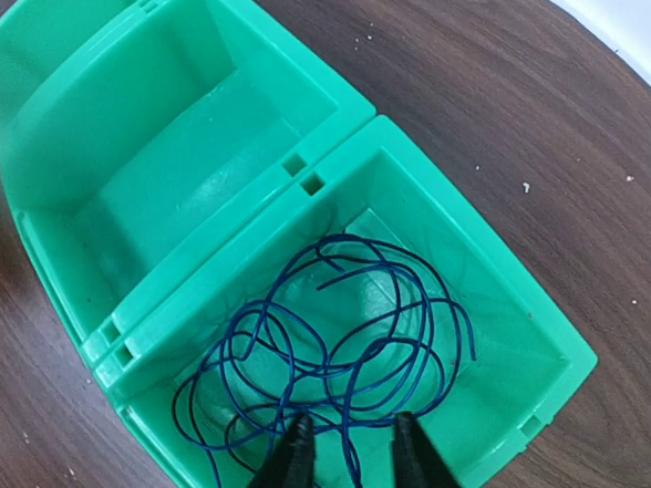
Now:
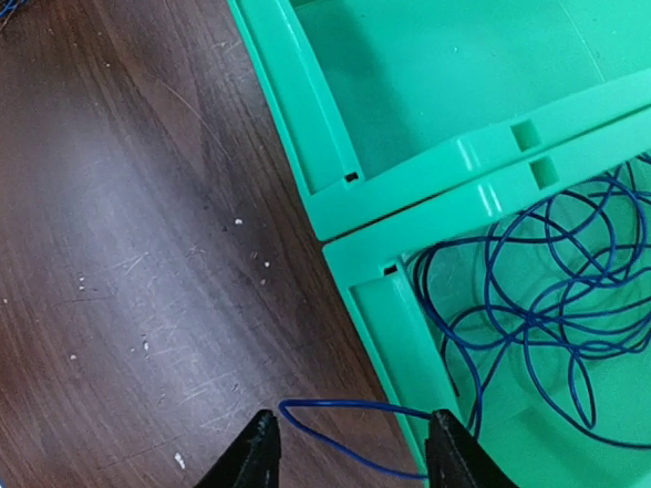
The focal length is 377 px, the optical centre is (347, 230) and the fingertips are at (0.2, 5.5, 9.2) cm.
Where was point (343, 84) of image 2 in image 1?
[112, 267]
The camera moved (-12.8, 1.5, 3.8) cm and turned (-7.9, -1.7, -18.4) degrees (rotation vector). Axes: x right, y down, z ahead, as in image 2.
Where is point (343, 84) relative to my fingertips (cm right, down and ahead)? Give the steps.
Same point in image 1: (112, 267)
Lens distortion: too large to triangulate
Depth ≈ 15.7 cm
Right of the camera ≈ -0.2 cm
Down from the camera ≈ -6.4 cm
From the fingertips = (right, down, depth) - fingertips = (-0.2, -6.4, 15.7) - (0.2, 5.5, 9.2) = (-0.4, -11.9, 6.5) cm
Between the fingers? no
